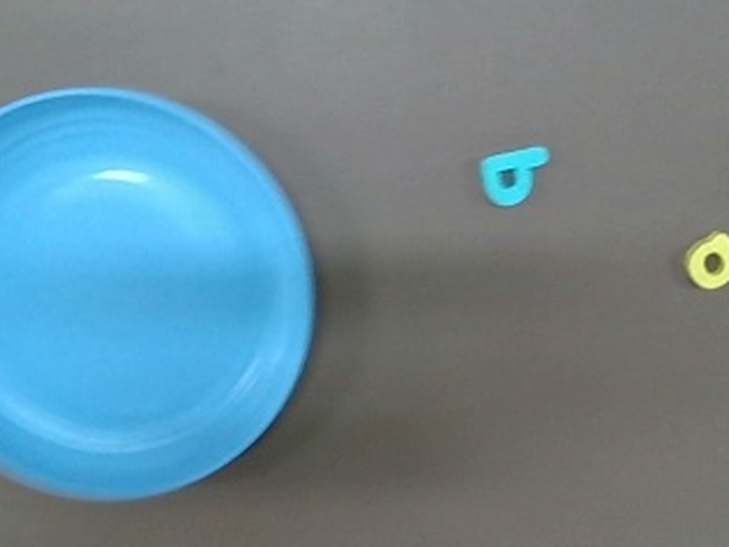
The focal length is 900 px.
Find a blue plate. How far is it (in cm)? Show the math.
Location: (102, 282)
Opposite edges: (100, 91), (100, 497)
Size in pixels = 497 - 91 = 406 px
Actual size ≈ 19.6 cm
Depth = focal length × actual size / size in pixels = 900 × 19.6 / 406 = 43.4 cm
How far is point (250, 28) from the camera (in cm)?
42.0
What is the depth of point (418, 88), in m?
0.428
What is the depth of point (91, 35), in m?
0.418
